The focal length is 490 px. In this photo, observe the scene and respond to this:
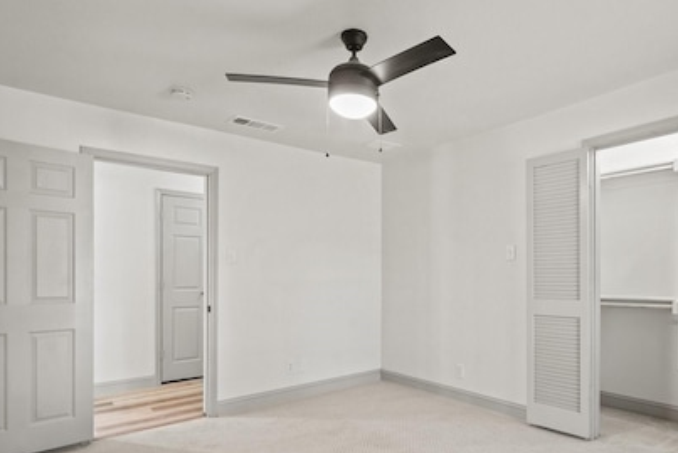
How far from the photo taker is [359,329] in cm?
546

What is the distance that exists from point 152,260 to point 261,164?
193 cm

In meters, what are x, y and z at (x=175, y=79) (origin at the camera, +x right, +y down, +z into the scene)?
(-1.07, -0.96, 3.51)

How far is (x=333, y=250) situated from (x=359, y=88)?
3.07m

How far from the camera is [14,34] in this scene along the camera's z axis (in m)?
2.96

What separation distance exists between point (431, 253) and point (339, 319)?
4.10 feet

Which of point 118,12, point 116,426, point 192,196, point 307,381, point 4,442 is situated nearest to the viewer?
point 118,12

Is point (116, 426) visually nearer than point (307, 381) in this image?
Yes

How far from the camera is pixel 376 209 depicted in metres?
5.76

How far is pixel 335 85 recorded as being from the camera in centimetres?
248

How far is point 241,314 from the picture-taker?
465cm

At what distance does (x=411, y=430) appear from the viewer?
3721 mm

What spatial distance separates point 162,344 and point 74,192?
8.24ft

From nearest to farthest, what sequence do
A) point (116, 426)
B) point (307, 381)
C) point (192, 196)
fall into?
point (116, 426) → point (307, 381) → point (192, 196)

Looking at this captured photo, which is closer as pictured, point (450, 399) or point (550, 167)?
point (550, 167)

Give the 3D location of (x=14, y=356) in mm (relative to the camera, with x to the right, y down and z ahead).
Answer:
(-2159, 890, 3411)

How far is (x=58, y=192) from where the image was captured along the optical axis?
3709mm

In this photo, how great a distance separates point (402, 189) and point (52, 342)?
3.57 metres

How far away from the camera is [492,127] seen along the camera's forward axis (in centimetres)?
438

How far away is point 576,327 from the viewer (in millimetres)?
3517

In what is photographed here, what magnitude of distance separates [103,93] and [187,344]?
318 cm

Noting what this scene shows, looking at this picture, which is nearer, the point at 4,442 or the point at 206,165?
the point at 4,442

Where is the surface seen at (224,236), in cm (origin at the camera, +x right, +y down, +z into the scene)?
(-103, 12, 461)
